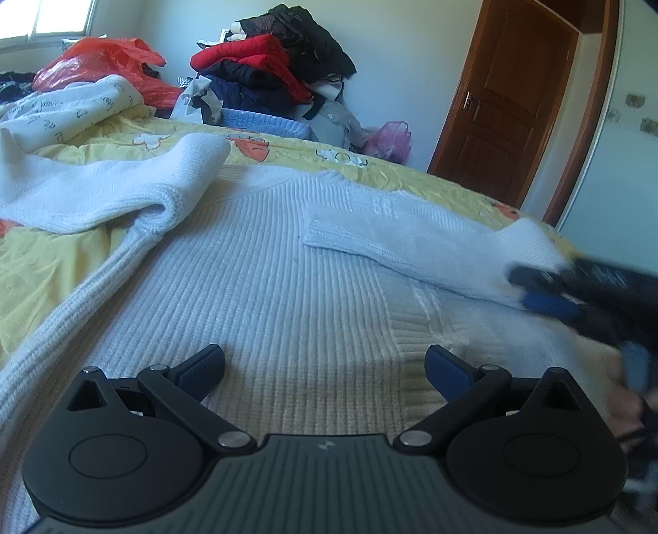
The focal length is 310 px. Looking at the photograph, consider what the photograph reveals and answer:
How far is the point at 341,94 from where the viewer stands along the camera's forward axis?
1.92 m

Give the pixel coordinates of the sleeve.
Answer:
[412,243]

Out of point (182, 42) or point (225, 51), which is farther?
point (182, 42)

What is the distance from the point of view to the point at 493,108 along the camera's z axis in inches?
75.29

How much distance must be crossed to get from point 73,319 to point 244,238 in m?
0.14

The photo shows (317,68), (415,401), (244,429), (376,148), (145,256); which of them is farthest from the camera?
(376,148)

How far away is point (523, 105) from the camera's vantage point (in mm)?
1853

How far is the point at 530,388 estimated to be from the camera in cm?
7.9

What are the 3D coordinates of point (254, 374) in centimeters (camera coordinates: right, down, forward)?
(-3.5, 5.1, 13.8)

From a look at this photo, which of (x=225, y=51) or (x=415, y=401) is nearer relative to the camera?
(x=415, y=401)

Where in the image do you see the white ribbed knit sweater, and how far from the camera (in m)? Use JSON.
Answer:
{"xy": [267, 297], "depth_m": 0.185}

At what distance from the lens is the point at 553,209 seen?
1189 millimetres

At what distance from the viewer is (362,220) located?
0.32 m

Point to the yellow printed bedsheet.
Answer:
[48, 264]

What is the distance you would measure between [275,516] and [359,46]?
2.41 m

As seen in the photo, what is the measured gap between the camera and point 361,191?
14.96 inches

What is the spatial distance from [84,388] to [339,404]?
0.11 m

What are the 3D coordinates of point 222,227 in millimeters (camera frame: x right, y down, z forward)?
(-84, -32, 236)

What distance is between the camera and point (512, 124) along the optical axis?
6.410 feet

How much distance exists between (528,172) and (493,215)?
2196mm
